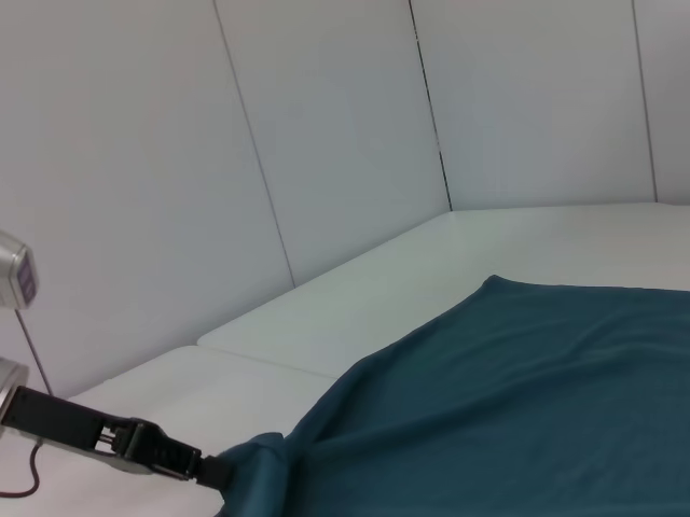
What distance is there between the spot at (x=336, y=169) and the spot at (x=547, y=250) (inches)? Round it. 15 inches
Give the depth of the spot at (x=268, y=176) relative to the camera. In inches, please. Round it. 39 inches
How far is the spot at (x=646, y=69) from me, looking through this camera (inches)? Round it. 36 inches
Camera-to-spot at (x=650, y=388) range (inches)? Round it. 20 inches
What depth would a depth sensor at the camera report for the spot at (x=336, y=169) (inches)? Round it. 43 inches
